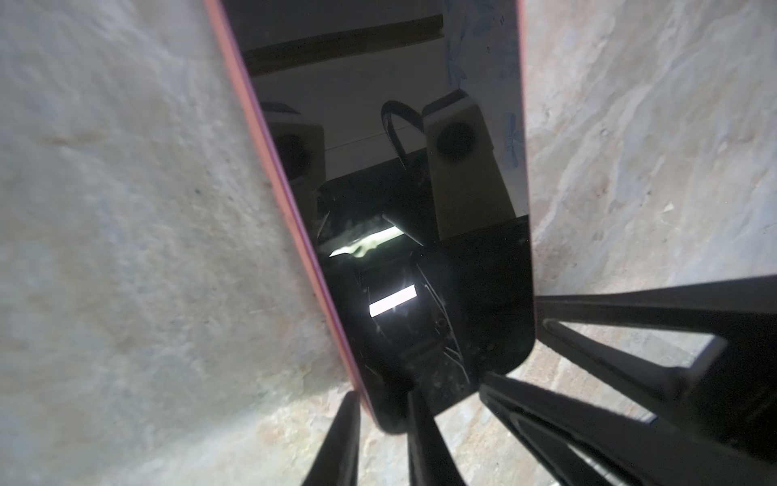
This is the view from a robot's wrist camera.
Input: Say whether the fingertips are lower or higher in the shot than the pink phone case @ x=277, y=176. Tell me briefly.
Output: The fingertips are lower in the shot.
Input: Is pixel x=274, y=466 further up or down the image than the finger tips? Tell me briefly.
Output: In the image, pixel x=274, y=466 appears further down.
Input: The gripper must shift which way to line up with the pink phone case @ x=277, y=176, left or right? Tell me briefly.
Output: The pink phone case @ x=277, y=176? left.
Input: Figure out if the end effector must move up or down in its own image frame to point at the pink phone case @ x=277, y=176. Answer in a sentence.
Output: It's up.
